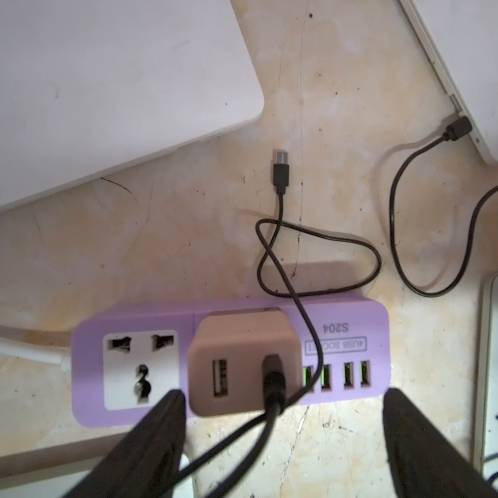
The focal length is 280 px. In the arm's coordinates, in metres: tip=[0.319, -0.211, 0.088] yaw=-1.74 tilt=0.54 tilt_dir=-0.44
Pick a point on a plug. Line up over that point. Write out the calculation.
Plug: at (243, 351)
Going straight down, the gripper lands at: (280, 404)
Gap right in the image ≈ -0.013 m
Gap up in the image ≈ 0.017 m
Image right, in the arm's axes = (cos(yaw), sin(yaw)) = (cos(-1.74), sin(-1.74)) = (-0.168, -0.986)
Image up, in the arm's axes = (-sin(yaw), cos(yaw)) = (0.986, -0.168)
Move = gap right · image right + gap up · image up = -0.013 · (-0.168, -0.986) + 0.017 · (0.986, -0.168) = (0.019, 0.010) m
Target = tip + move = (0.319, -0.211) + (0.019, 0.010) = (0.338, -0.201) m
Distance to move = √(0.019² + 0.010²) = 0.021 m
Lined up before the move (within 0.02 m)? 0.021 ≥ 0.02, so no
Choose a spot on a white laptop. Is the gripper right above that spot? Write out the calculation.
White laptop: at (33, 96)
Going straight down, the gripper lands at: (280, 404)
Gap right in the image ≈ -0.115 m
Gap up in the image ≈ 0.123 m
Image right, in the arm's axes = (cos(yaw), sin(yaw)) = (cos(-1.74), sin(-1.74)) = (-0.168, -0.986)
Image up, in the arm's axes = (-sin(yaw), cos(yaw)) = (0.986, -0.168)
Move = gap right · image right + gap up · image up = -0.115 · (-0.168, -0.986) + 0.123 · (0.986, -0.168) = (0.141, 0.093) m
Target = tip + move = (0.319, -0.211) + (0.141, 0.093) = (0.460, -0.118) m
Distance to move = √(0.141² + 0.093²) = 0.169 m
Lined up (within 0.02 m)? 0.169 ≥ 0.02, so no
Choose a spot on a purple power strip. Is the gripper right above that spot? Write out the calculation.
Purple power strip: at (348, 318)
Going straight down, the gripper lands at: (280, 404)
Gap right in the image ≈ 0.043 m
Gap up in the image ≈ 0.017 m
Image right, in the arm's axes = (cos(yaw), sin(yaw)) = (cos(-1.74), sin(-1.74)) = (-0.168, -0.986)
Image up, in the arm's axes = (-sin(yaw), cos(yaw)) = (0.986, -0.168)
Move = gap right · image right + gap up · image up = 0.043 · (-0.168, -0.986) + 0.017 · (0.986, -0.168) = (0.010, -0.045) m
Target = tip + move = (0.319, -0.211) + (0.010, -0.045) = (0.329, -0.256) m
Distance to move = √(0.010² + (-0.045)²) = 0.046 m
Lined up (within 0.02 m)? 0.046 ≥ 0.02, so no
